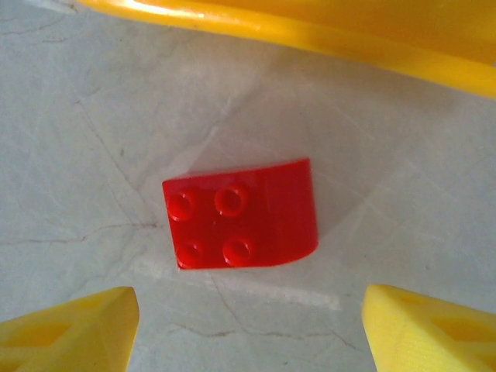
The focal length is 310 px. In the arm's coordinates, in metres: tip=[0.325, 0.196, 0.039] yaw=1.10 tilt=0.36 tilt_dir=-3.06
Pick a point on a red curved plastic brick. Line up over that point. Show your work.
Red curved plastic brick: pixel (240, 213)
Going straight down, the gripper lands at: (262, 267)
Offset right in the image: about -0.002 m
Offset up in the image: about 0.027 m
Image right, in the arm's axes = (cos(yaw), sin(yaw)) = (cos(1.10), sin(1.10)) = (0.454, 0.891)
Image up, in the arm's axes = (-sin(yaw), cos(yaw)) = (-0.891, 0.454)
Move = offset right * image right + offset up * image up = -0.002 * (0.454, 0.891) + 0.027 * (-0.891, 0.454) = (-0.025, 0.010) m
Target = tip + move = (0.325, 0.196) + (-0.025, 0.010) = (0.300, 0.206) m
Distance to move = sqrt((-0.025)^2 + 0.010^2) = 0.027 m
Lined up already (within 0.02 m)? 0.027 >= 0.02, so no
